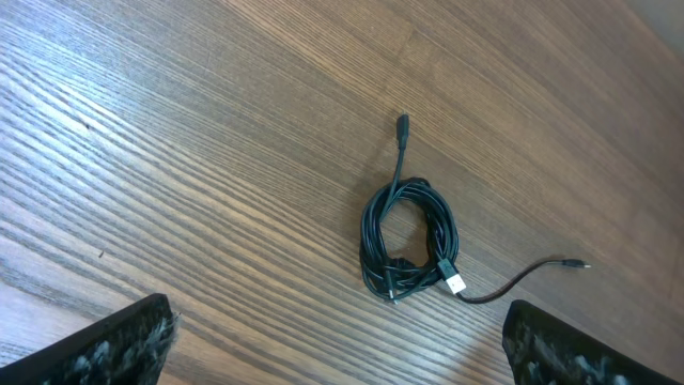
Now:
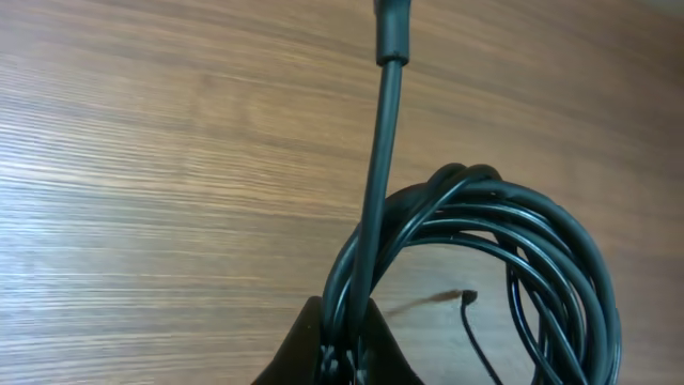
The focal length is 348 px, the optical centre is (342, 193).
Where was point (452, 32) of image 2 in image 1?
[583, 73]
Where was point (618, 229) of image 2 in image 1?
[653, 277]
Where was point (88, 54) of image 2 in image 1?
out of view
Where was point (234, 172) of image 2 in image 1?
[413, 104]
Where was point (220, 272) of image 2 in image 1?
[386, 166]
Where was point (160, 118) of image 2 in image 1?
[380, 46]
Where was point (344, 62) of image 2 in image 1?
[503, 62]
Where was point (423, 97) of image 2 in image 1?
[547, 112]
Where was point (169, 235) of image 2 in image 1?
[364, 126]
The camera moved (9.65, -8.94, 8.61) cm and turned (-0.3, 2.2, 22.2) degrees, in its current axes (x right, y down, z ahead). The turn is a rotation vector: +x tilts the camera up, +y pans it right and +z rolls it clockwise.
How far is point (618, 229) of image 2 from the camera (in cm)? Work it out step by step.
Same point in image 1: (653, 277)
Lens distortion: small
Without the rotation = (653, 277) rotated by (0.3, -2.2, -22.2) degrees = (638, 155)
Disparity in y = 155 - 229 = -74 px
Pixels from centre = 155 - 193 = -38 px
Depth = (focal length * move down - pixels from centre * move ahead) / disparity = (348 * (-8.94) - (-38) * 8.61) / (-74) = (-3111.12 - (-327.18)) / (-74) = -2783.94 / (-74) = 37.6 cm
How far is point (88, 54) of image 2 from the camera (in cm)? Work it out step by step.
Same point in image 1: out of view, so can't triangulate
Depth: about 23.8 cm
